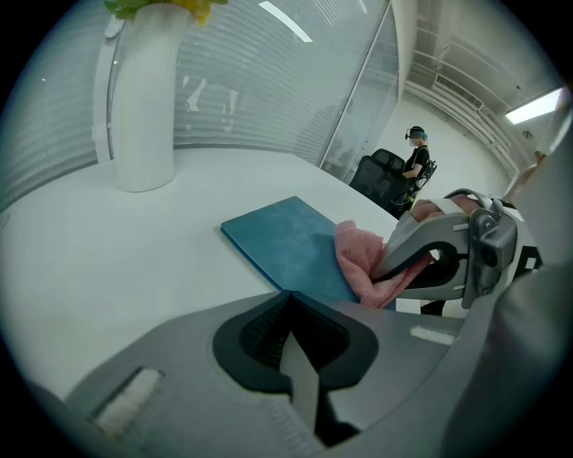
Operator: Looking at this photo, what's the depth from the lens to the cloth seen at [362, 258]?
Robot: Estimated at 0.144 metres.
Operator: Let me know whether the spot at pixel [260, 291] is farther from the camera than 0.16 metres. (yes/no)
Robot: no
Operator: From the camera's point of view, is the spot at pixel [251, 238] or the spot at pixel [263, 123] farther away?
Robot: The spot at pixel [263, 123] is further.
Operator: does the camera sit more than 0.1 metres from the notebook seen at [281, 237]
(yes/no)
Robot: yes
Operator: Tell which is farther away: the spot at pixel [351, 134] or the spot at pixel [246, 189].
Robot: My answer is the spot at pixel [351, 134].
